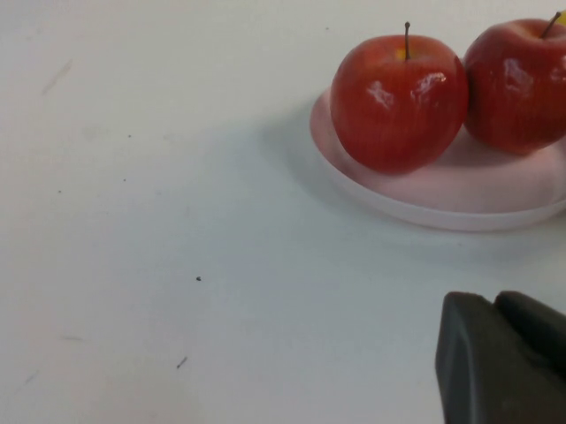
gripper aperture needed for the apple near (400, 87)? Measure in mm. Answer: Looks like 80 millimetres.
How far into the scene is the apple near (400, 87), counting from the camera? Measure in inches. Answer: I'd estimate 11.4 inches.
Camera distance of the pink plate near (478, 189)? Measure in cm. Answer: Somewhere near 32.7 centimetres.
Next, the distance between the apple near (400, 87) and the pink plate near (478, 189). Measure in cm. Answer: It's about 8.6 centimetres.
